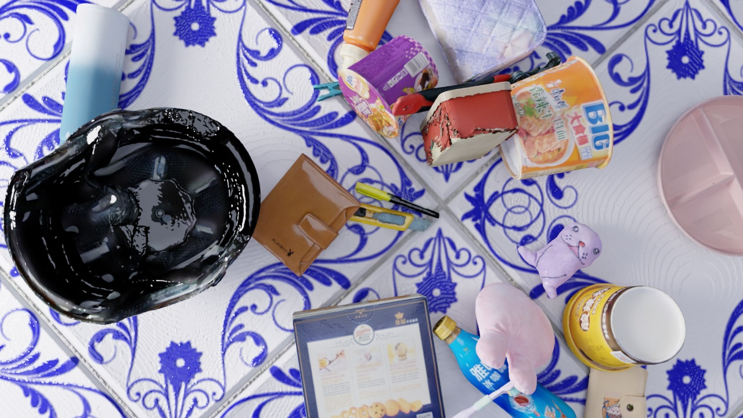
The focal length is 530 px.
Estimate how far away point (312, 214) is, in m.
0.697
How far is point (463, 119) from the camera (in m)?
0.632
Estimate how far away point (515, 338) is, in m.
0.654
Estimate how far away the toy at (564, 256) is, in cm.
73.5
